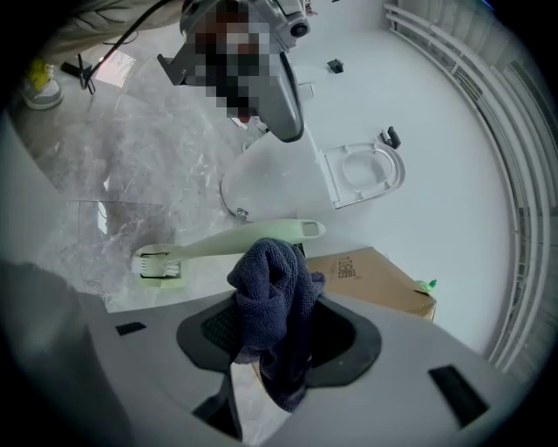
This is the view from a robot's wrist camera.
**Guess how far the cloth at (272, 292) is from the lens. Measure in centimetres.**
7.7 cm.

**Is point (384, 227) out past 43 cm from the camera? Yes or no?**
Yes.

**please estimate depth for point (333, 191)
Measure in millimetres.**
719 mm.

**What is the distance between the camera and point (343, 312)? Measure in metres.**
0.063 m.

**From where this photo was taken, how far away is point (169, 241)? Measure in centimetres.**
31.6 cm.

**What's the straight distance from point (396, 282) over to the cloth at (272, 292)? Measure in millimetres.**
476 mm.

